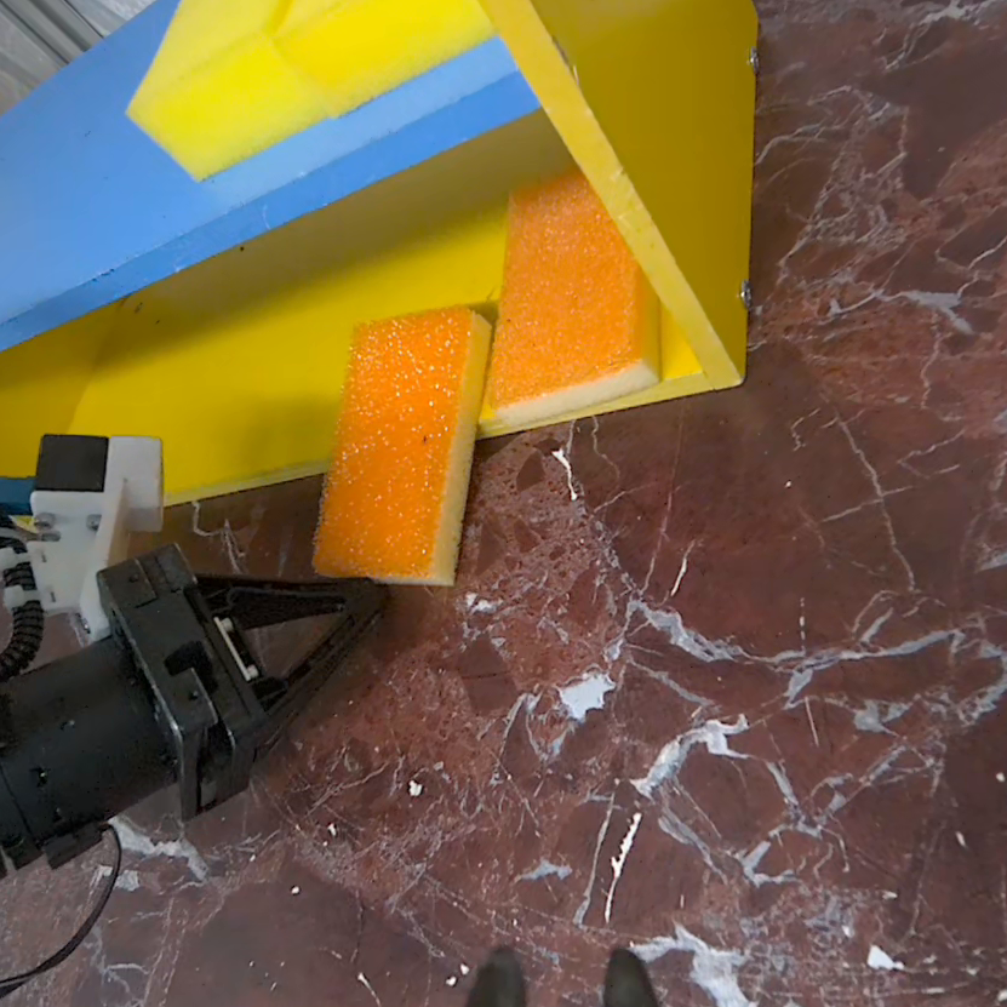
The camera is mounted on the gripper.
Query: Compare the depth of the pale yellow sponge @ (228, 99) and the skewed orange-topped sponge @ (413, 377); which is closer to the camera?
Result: pale yellow sponge
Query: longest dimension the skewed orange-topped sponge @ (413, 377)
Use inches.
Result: 5
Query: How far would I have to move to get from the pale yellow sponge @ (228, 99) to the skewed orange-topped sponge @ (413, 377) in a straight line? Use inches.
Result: 5
